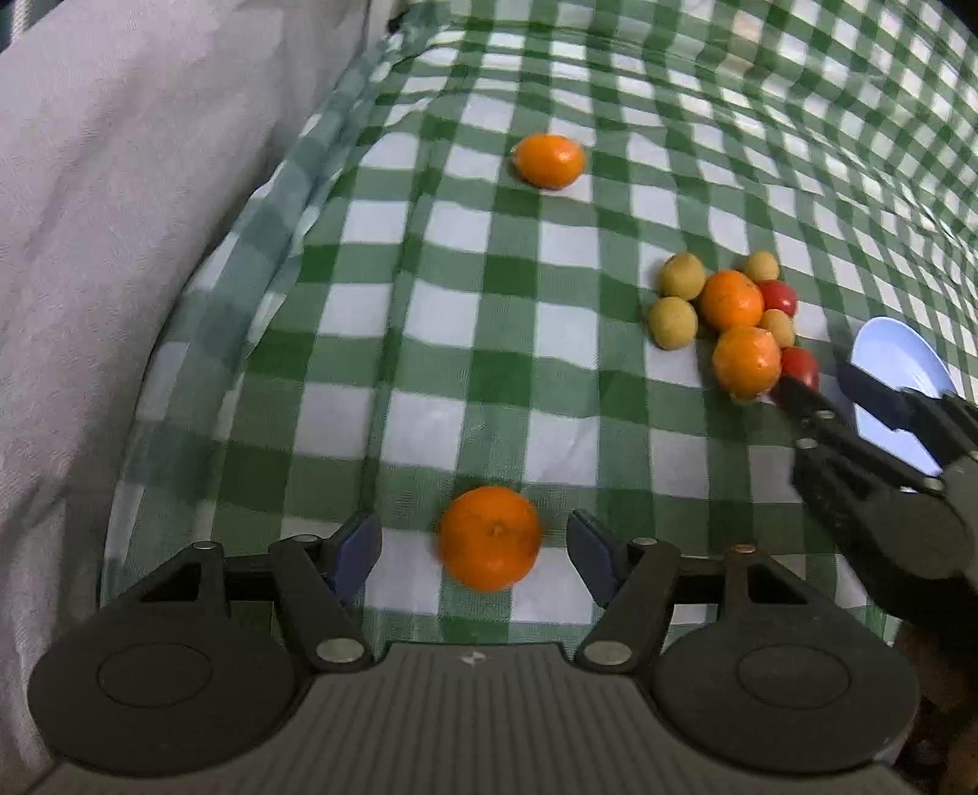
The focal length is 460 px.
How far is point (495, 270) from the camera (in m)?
0.22
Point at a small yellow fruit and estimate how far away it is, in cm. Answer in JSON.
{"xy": [673, 324], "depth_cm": 20.7}
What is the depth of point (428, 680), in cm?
5.4
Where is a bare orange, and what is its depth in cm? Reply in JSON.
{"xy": [490, 534], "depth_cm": 14.9}
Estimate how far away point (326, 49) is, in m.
0.22
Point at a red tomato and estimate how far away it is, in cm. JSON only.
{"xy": [779, 296], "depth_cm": 22.4}
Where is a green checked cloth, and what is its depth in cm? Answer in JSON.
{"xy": [409, 326], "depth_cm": 20.3}
